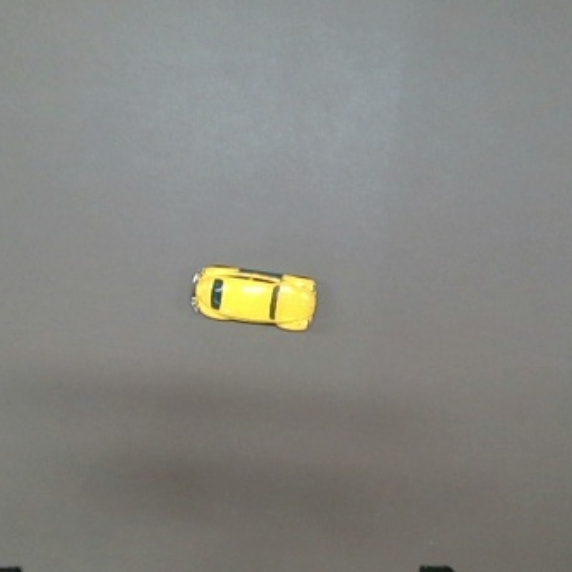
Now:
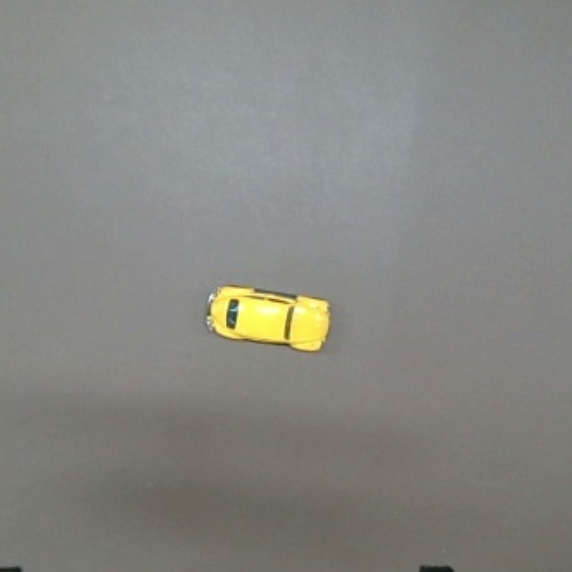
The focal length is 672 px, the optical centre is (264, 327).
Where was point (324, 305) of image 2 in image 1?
[309, 283]
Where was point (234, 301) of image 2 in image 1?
[218, 281]
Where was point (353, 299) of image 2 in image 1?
[339, 278]
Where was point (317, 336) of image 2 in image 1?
[303, 315]
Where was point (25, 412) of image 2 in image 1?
[12, 396]
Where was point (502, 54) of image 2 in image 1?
[489, 22]
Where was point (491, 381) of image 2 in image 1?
[482, 358]
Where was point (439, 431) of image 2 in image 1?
[429, 409]
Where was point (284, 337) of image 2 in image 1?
[269, 317]
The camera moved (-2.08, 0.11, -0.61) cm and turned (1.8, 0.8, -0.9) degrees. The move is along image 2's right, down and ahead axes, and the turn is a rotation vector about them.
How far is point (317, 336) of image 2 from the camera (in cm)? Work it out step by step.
In image 1: (303, 315)
Lens distortion: small
Corrected for the turn = (303, 315) rotated by (-1.8, -0.8, 0.9) degrees = (294, 337)
Parallax in x = 294 − 317 = -23 px
Pixels from centre = 294 − 264 = 30 px
Depth = (focal length × move right − pixels from centre × move ahead) ÷ parallax = (672 × (-2.08) − 30 × (-0.61)) ÷ (-23) = (-1397.76 − (-18.3)) ÷ (-23) = -1379.46 ÷ (-23) = 60.0 cm
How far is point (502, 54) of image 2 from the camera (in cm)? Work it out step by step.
In image 1: (489, 22)
Lens distortion: small
Corrected for the turn = (489, 22) rotated by (-1.8, -0.8, 0.9) degrees = (480, 52)
Parallax in x = 480 − 502 = -22 px
Pixels from centre = 480 − 264 = 216 px
Depth = (focal length × move right − pixels from centre × move ahead) ÷ parallax = (672 × (-2.08) − 216 × (-0.61)) ÷ (-22) = (-1397.76 − (-131.76)) ÷ (-22) = -1266 ÷ (-22) = 57.5 cm
